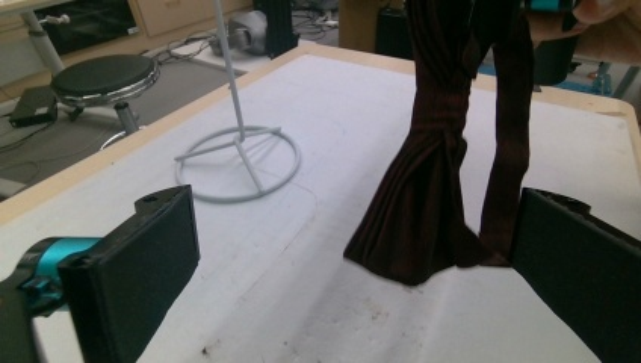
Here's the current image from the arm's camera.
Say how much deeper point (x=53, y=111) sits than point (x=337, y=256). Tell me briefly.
Roughly 151.2 centimetres.
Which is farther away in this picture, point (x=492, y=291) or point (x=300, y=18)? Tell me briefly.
It would be point (x=300, y=18).
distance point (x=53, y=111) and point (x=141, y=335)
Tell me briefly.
Around 226.5 centimetres.
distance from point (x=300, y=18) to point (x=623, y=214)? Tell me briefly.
roughly 324.5 centimetres
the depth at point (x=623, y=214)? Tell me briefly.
Approximately 29.8 centimetres.
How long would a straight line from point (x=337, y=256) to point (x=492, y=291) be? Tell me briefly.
Best guess: 11.7 centimetres.
